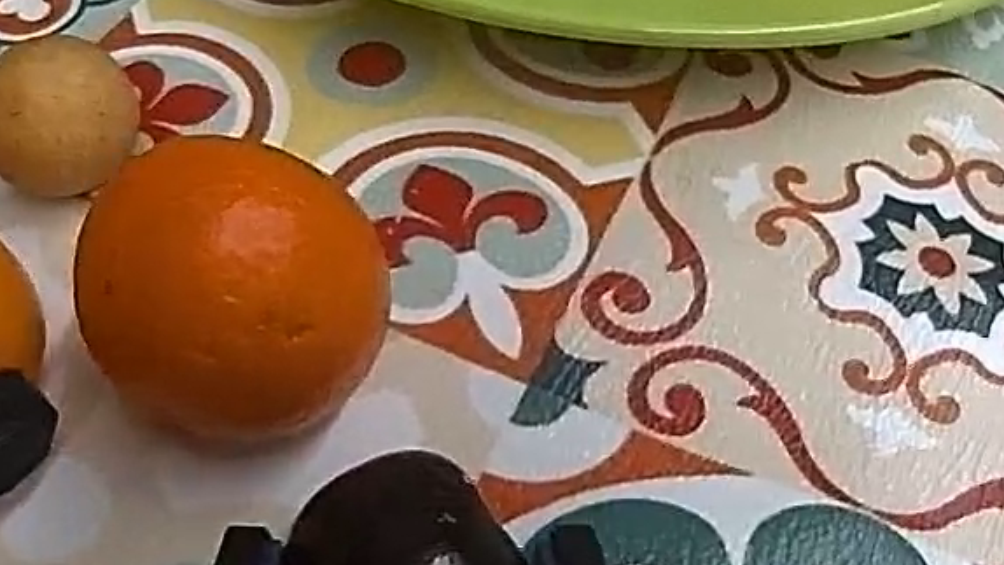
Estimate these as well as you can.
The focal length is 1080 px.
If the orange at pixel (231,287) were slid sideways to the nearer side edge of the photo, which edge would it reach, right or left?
left

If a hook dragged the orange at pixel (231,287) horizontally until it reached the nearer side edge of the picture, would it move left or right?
left

